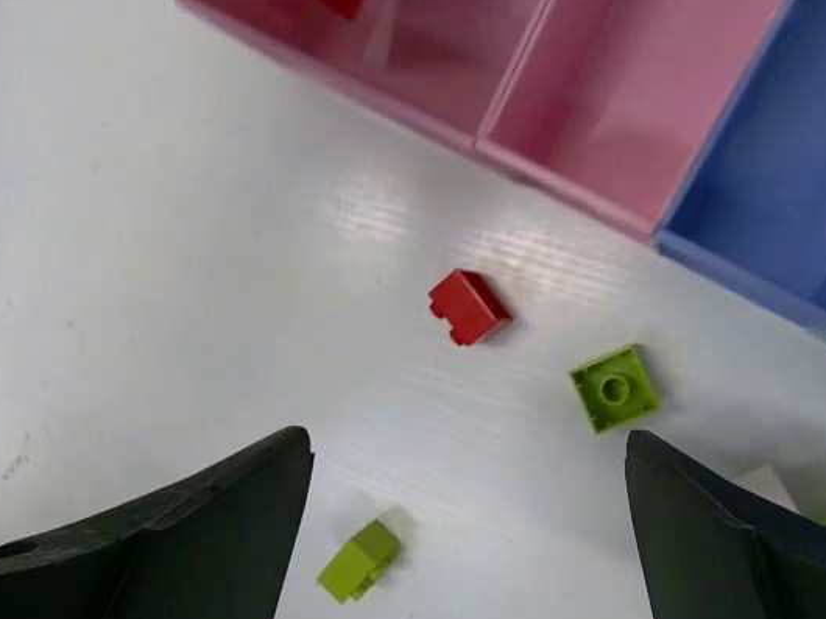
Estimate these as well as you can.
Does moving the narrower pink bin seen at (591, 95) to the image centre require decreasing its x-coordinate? yes
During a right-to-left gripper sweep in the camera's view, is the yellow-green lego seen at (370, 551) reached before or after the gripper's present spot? after
